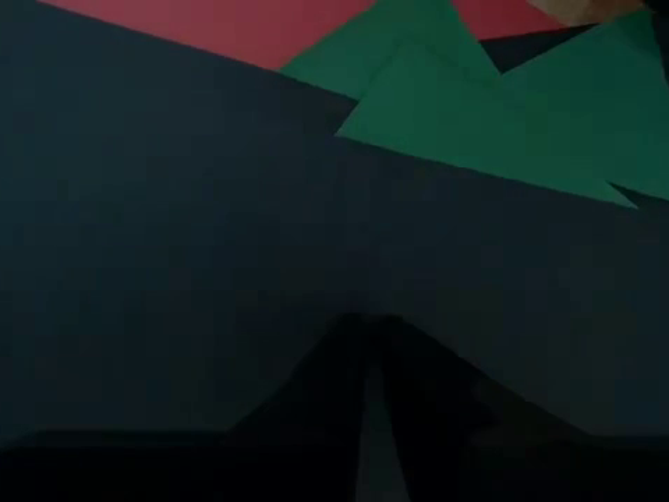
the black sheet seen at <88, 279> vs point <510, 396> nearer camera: point <510, 396>
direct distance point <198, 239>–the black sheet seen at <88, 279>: 27mm
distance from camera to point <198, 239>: 110mm
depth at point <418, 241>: 118mm
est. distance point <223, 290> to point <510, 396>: 70mm
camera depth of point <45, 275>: 105mm
